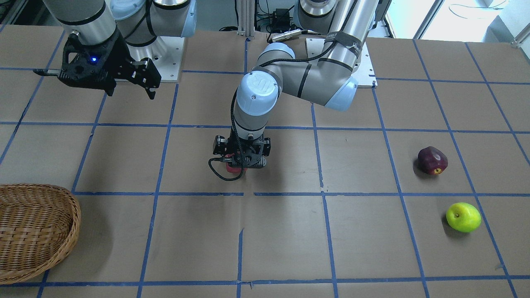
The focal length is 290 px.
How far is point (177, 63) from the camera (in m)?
1.088
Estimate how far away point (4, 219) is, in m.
0.765
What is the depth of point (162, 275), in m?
0.733
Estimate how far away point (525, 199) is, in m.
0.881
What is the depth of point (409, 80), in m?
1.113
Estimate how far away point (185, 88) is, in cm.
103.9
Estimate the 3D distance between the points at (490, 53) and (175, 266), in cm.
145.7
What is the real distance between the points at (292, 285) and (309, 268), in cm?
6.4
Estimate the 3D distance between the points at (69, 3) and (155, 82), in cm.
19.9
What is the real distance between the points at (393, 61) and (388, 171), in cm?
51.0
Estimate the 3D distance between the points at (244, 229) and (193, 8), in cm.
70.0
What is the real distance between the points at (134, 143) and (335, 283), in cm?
72.2
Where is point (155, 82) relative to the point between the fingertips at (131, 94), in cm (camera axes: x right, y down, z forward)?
7.4, -1.1, -5.6
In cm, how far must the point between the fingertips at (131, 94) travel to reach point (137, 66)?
10.8
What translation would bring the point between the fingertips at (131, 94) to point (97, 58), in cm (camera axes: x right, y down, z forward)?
1.5, -2.9, -15.6
